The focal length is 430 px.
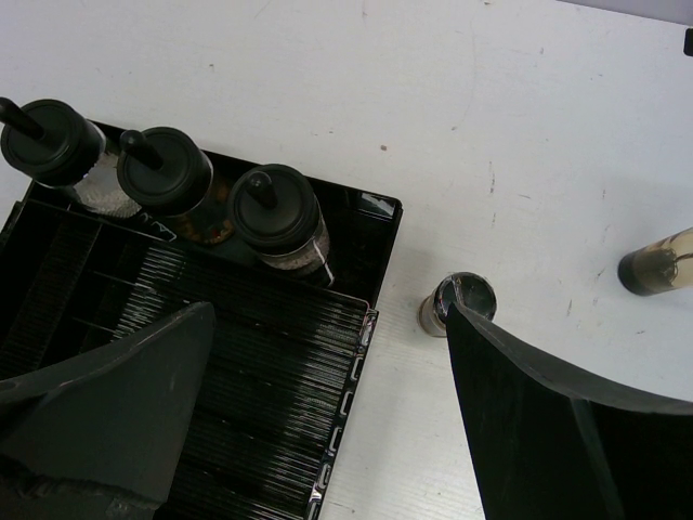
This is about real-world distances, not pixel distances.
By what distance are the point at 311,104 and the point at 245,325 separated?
0.764ft

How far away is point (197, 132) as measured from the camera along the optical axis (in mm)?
433

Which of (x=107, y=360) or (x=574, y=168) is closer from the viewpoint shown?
(x=107, y=360)

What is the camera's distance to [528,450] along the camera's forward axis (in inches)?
3.33

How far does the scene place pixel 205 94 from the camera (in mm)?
443

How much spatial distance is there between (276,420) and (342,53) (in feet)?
1.221

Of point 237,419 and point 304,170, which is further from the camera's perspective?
point 304,170

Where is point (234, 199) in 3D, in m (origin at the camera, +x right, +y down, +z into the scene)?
(-0.078, -0.046, 0.295)

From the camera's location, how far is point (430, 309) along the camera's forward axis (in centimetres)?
31.0

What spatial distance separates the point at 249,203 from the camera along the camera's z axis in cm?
29.1

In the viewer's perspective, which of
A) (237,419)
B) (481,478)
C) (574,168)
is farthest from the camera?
(574,168)

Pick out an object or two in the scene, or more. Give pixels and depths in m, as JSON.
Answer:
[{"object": "glossy tray", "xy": [271, 368], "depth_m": 0.372}]

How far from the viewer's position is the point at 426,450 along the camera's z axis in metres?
0.357

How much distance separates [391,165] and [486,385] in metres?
0.335

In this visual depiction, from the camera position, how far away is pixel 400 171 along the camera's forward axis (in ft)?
1.362

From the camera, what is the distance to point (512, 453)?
9.3 cm

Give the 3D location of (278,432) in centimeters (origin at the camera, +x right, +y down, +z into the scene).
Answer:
(-5.8, 14.1, 35.9)

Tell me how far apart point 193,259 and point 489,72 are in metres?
0.353
